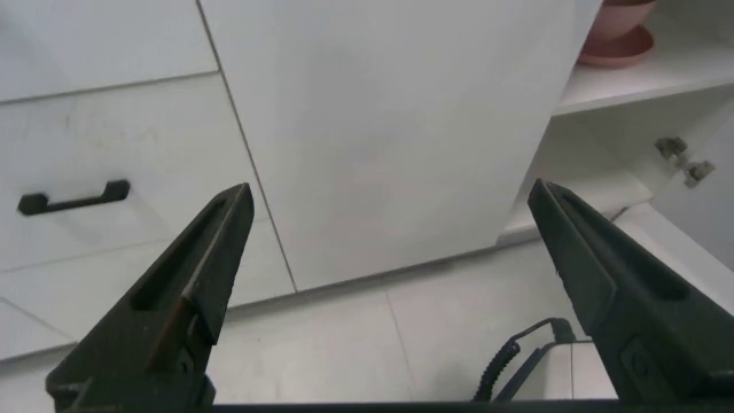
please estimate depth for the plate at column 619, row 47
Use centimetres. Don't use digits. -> fifty-eight centimetres
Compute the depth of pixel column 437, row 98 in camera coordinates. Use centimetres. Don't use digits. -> forty-four centimetres
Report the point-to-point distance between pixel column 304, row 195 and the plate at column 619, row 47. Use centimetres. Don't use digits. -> fifty-four centimetres
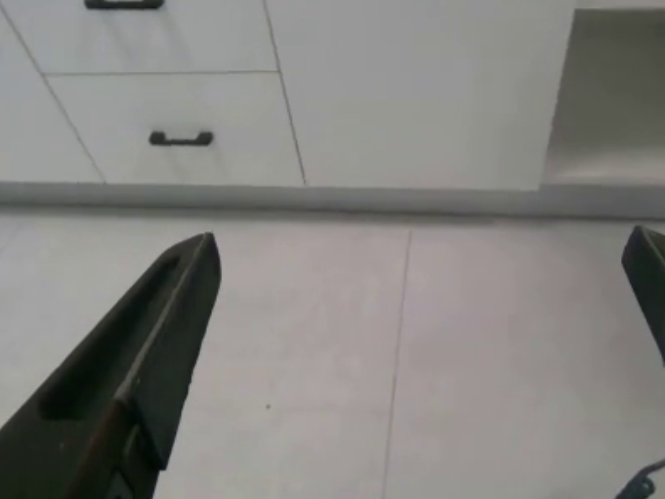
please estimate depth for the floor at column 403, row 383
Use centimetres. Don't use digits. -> eighty-two centimetres
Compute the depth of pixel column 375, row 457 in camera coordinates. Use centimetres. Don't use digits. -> seventy-five centimetres
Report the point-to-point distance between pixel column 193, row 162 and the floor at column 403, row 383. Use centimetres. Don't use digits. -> fifty-two centimetres
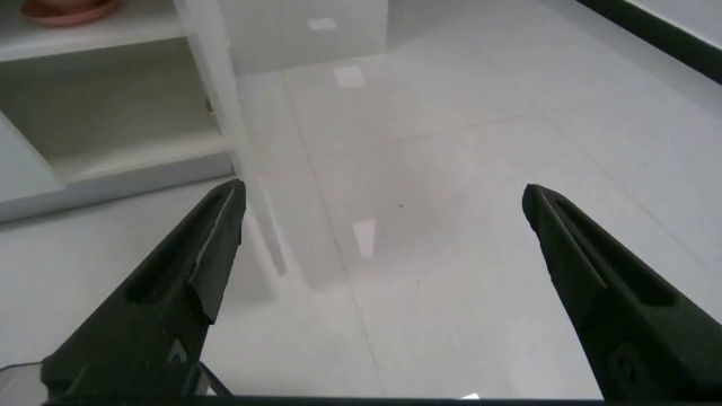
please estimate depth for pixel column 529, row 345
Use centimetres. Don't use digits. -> sixty-nine centimetres
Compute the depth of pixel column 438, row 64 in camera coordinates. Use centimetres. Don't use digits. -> one hundred thirty centimetres
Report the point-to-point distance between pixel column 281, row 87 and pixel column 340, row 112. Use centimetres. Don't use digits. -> twenty-five centimetres
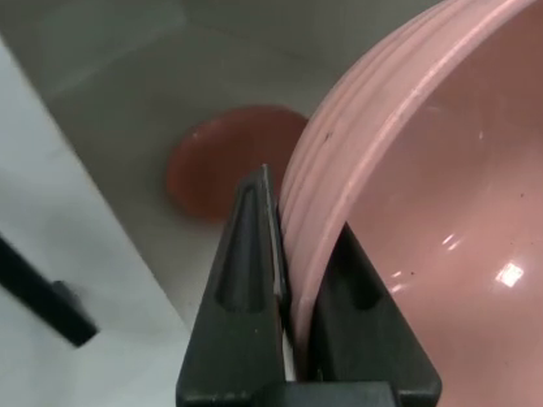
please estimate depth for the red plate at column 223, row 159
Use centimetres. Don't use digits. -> forty-eight centimetres
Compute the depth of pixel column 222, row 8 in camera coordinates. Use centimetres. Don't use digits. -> sixty-nine centimetres
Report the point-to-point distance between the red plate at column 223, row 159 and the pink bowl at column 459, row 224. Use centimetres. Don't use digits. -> thirty-four centimetres
